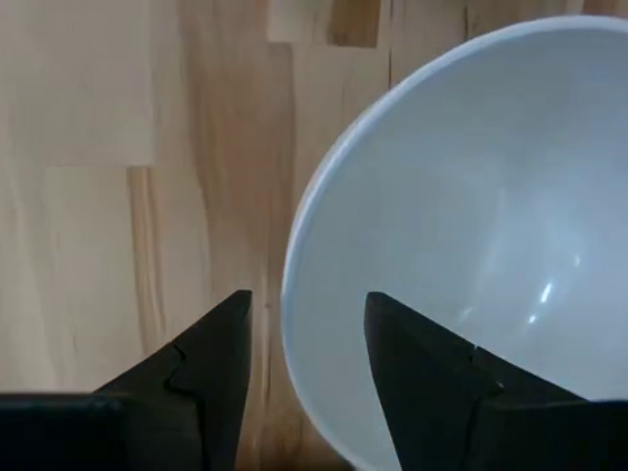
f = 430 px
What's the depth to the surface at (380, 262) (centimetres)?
17.3
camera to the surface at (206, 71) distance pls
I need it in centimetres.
16.1
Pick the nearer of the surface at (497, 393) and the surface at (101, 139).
surface at (497, 393)
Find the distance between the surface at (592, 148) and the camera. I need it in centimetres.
15.6
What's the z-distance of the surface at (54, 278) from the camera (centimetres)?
16.9
